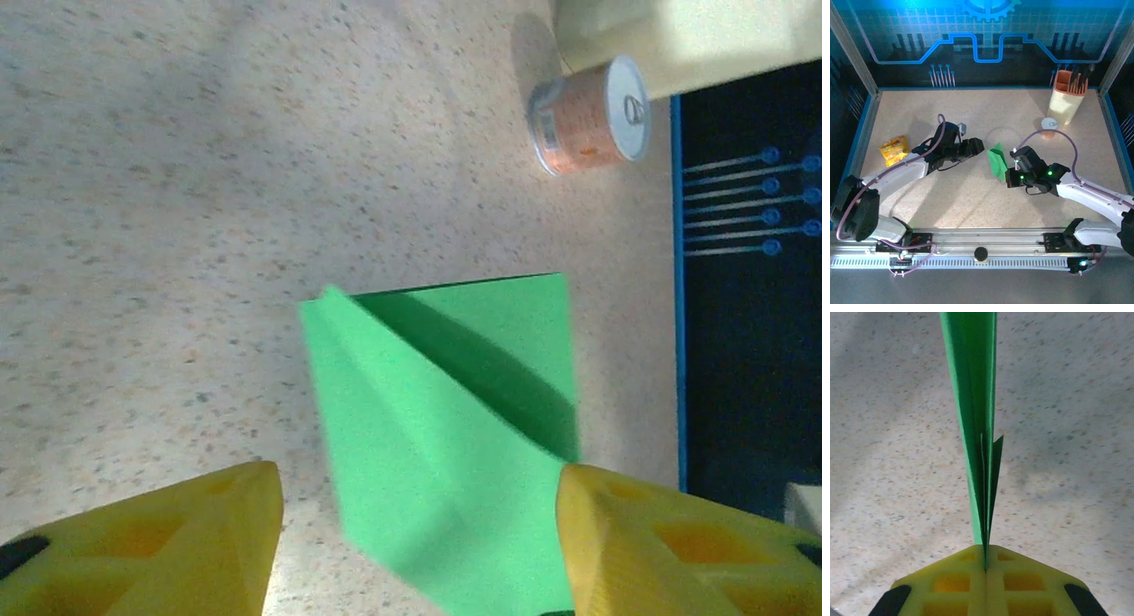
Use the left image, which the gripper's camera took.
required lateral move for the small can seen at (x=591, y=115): Right.
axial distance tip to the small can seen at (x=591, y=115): 30.9 centimetres.
